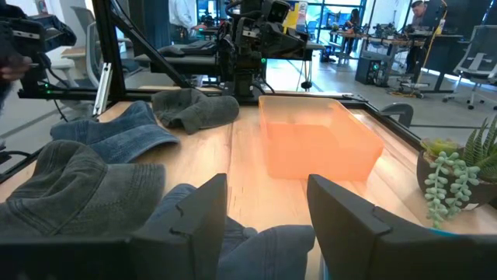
Estimate the sideways and vertical offset of the denim hat at 256,241 from the gripper's line of sight. In centimeters, please. Round it. Positive means right and down. -> 0, 10
How far to go forward till I'm level with the denim hat at 256,241 (centimeters)? Round it. -> 8
